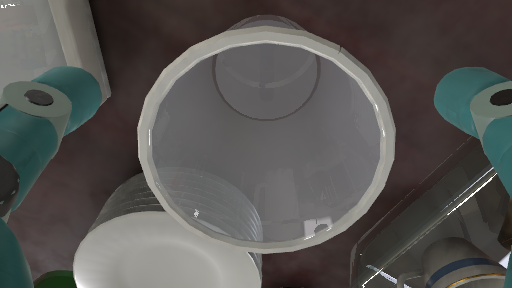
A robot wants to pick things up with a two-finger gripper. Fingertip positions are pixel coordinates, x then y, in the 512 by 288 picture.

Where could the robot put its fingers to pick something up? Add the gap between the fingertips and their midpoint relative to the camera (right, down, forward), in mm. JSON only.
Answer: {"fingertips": [[333, 129], [400, 130]], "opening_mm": 33, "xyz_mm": [55, -7, 177]}

